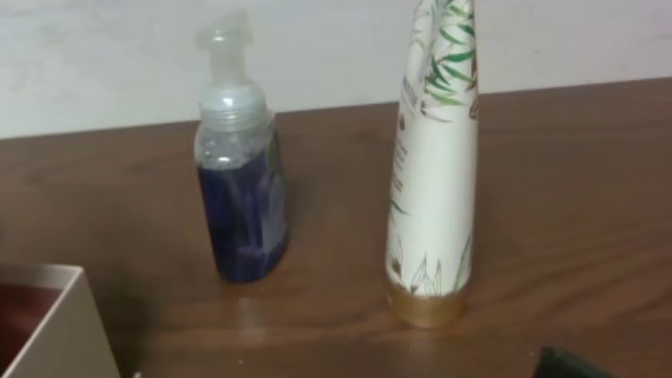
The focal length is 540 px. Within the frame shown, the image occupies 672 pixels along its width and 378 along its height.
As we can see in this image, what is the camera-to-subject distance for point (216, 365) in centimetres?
30.7

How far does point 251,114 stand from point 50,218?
0.24 m

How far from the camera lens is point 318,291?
35.9 centimetres

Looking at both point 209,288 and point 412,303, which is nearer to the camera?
point 412,303

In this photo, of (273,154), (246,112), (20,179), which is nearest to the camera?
(246,112)

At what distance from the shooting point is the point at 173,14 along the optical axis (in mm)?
523

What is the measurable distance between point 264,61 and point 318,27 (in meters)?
0.06

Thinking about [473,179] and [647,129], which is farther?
[647,129]

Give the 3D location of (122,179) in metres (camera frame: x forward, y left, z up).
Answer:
(0.492, 0.202, 0.009)

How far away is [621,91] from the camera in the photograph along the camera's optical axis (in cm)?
61.9

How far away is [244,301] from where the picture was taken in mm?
352

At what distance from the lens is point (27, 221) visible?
0.43 m

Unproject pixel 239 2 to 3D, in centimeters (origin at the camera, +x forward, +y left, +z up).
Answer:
(52.7, 9.6, 18.4)

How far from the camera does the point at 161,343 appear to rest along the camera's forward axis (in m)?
0.32

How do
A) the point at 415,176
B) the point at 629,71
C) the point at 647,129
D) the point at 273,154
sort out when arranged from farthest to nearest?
the point at 629,71 → the point at 647,129 → the point at 273,154 → the point at 415,176

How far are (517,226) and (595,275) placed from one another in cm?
6.4

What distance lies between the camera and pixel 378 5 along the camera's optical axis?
0.55 metres

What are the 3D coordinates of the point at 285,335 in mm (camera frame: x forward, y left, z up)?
(327, 32, -88)

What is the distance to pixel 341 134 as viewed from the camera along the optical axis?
1.820 ft

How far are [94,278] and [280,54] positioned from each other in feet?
0.99

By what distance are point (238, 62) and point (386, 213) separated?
177mm

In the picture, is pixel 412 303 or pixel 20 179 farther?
pixel 20 179

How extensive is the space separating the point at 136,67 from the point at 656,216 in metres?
0.48
